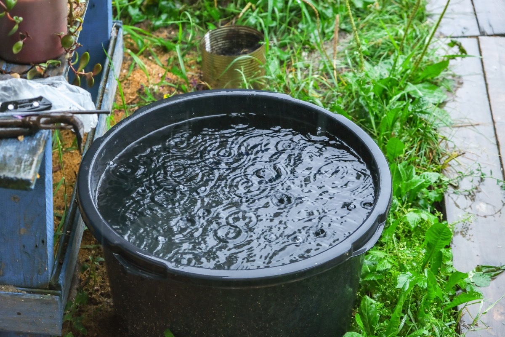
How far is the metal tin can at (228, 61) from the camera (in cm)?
313.8
